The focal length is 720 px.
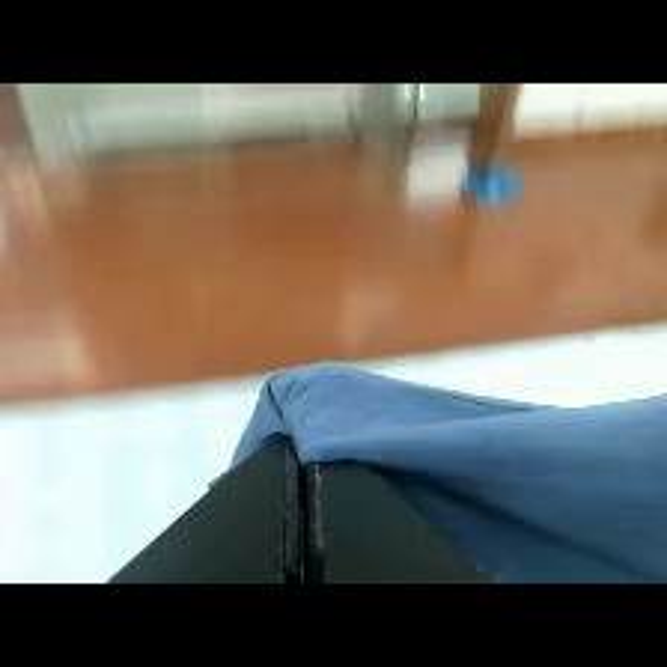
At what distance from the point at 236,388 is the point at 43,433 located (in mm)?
227

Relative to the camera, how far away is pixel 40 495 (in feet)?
2.468

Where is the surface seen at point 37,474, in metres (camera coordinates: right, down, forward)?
(-0.296, 0.141, 0.774)

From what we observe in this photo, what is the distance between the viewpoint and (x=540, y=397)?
865mm

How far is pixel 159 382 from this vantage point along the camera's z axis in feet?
2.956

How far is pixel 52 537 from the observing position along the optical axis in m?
0.714

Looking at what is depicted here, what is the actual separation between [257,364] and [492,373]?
0.301 metres

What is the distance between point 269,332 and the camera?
3.246 ft

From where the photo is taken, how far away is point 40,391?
0.875 m

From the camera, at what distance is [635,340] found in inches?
37.33

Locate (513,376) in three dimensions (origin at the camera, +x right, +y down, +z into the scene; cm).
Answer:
(25.3, 3.9, 89.2)

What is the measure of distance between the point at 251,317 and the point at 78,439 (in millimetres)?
312

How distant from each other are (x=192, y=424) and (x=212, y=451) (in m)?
0.047

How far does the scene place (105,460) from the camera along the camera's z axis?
77.3cm

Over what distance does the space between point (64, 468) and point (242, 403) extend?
0.683ft

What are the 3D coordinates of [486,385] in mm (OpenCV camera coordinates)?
(216, 50, 878)

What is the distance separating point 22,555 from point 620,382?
0.710m

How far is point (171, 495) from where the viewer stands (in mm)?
740
